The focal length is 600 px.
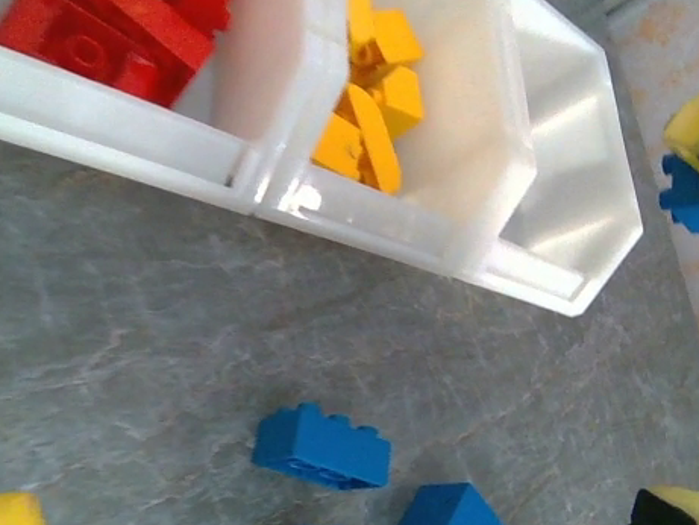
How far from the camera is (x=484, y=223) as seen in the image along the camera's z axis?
1.014ft

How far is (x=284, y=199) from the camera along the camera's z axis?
25.1 centimetres

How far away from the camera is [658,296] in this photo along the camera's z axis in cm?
54.8

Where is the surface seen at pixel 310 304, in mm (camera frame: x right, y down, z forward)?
(-19, 20, 289)

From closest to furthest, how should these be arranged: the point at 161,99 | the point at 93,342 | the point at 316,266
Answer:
1. the point at 93,342
2. the point at 161,99
3. the point at 316,266

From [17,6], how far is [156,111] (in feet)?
0.22

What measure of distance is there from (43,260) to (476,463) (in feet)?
0.79

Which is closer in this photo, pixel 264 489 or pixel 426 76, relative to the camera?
pixel 264 489

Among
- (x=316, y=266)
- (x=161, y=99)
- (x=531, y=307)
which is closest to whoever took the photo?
(x=161, y=99)

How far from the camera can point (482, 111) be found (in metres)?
0.32

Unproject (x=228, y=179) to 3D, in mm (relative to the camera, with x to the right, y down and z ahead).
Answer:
(-48, -33, 239)

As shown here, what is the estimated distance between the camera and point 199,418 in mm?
234

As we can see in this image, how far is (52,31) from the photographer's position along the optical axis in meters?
0.23

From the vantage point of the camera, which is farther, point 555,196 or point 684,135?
point 555,196

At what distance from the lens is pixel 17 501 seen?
0.276 ft

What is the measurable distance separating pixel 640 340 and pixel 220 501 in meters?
0.40

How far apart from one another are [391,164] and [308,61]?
0.09 meters

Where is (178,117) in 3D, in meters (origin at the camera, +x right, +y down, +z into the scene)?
(-0.063, -0.053, 0.221)

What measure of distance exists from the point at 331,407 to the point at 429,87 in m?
0.20

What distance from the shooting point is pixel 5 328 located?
7.90 inches

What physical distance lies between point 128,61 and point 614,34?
0.67 m

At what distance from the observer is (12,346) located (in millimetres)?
200

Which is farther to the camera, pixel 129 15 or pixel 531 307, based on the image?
pixel 531 307
